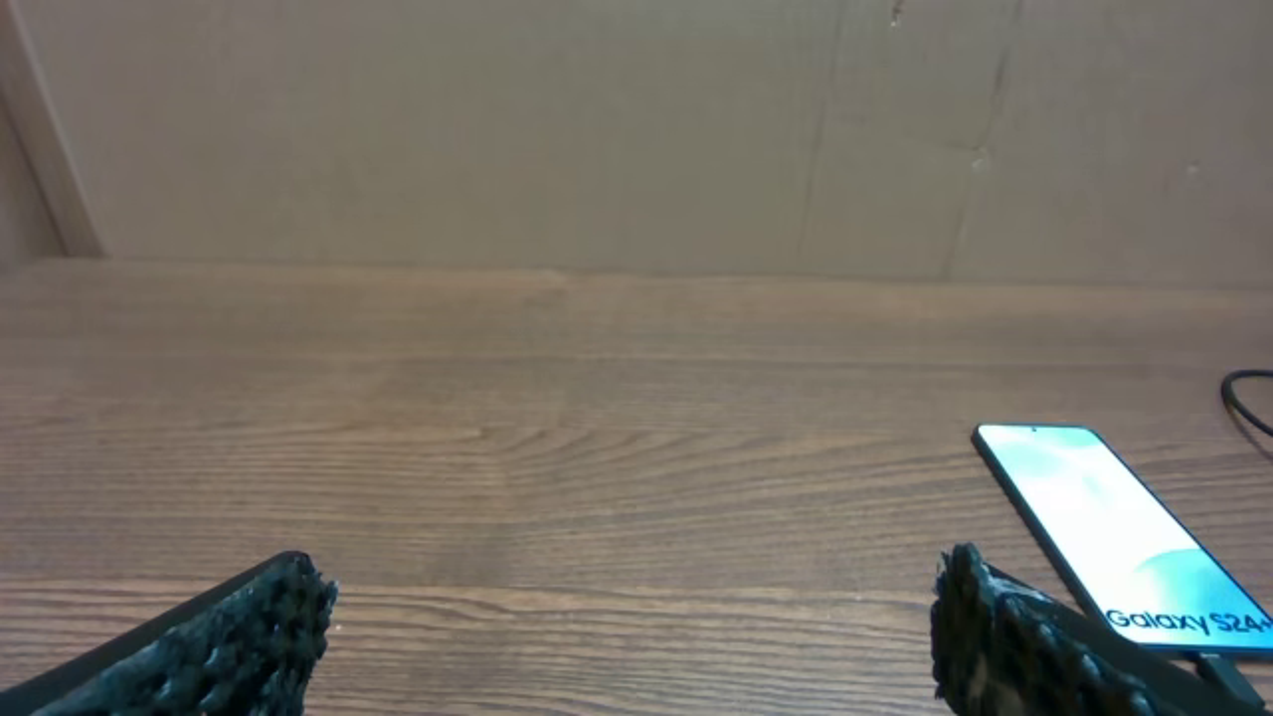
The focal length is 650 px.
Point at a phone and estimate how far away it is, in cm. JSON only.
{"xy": [1114, 528], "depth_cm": 33.1}
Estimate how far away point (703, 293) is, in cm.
58.5
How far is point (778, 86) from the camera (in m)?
0.548
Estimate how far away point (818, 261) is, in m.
0.623
